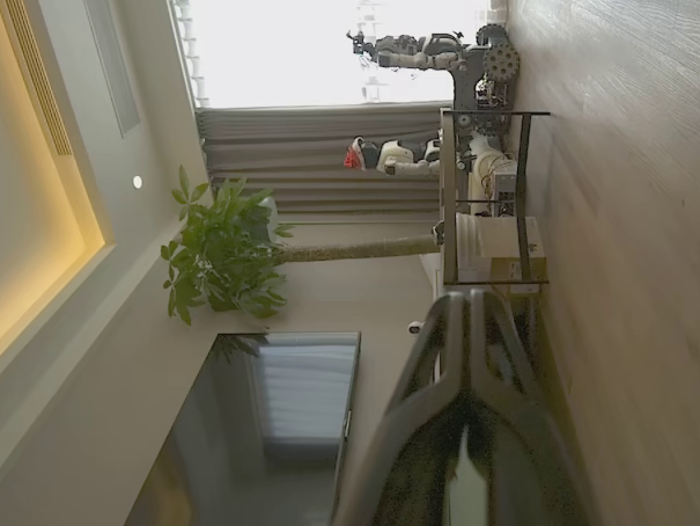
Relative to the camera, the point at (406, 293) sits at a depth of 3291 millimetres.
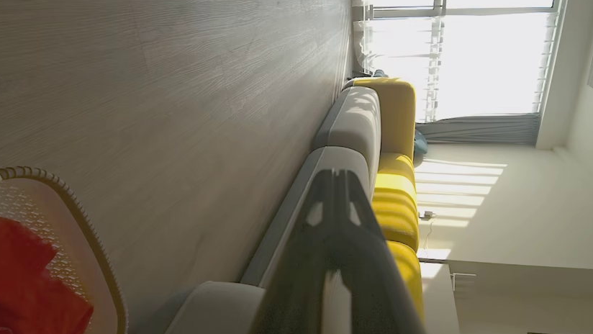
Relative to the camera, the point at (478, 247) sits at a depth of 2434 millimetres.
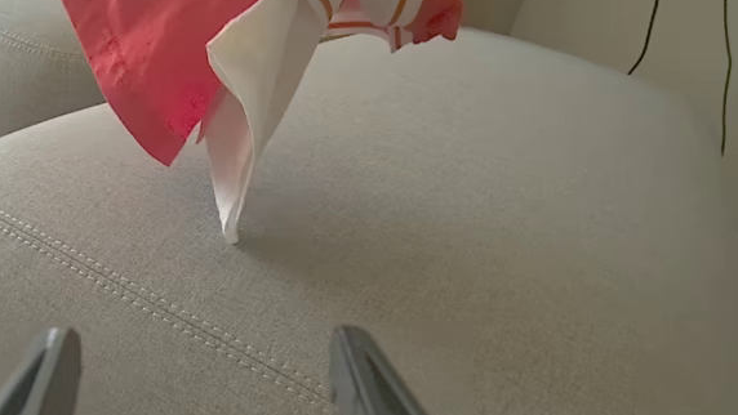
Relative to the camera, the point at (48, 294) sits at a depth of 353 millimetres.
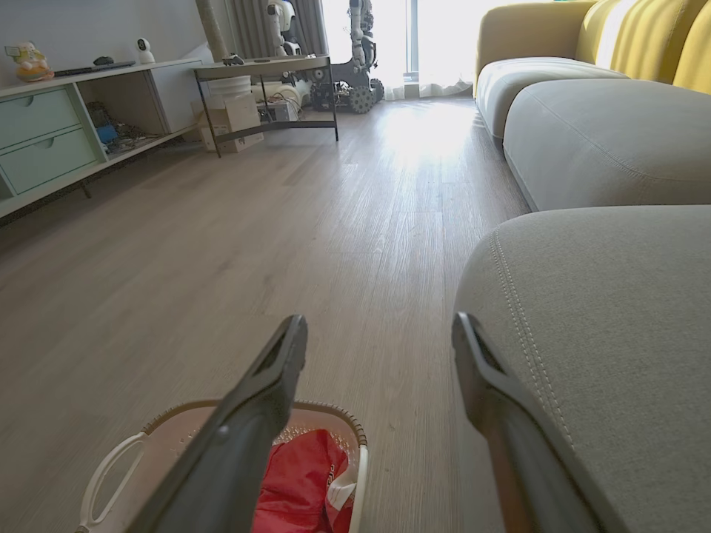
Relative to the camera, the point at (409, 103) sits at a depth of 3361 millimetres.
